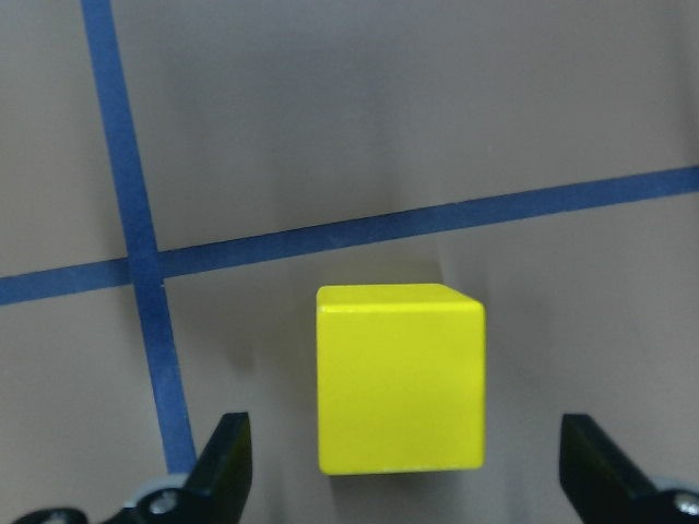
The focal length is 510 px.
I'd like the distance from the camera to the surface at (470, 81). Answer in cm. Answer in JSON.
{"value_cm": 19}
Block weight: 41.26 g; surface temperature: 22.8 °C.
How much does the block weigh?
41.26 g
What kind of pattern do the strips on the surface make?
A cross of blue lines
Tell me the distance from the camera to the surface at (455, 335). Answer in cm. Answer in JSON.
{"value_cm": 14}
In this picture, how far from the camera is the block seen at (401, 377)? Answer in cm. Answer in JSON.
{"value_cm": 14}
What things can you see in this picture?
A yellow block, crossing strips of blue tape on a grey surface, and two dark gripper fingers.
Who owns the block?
Can't tell from the photo
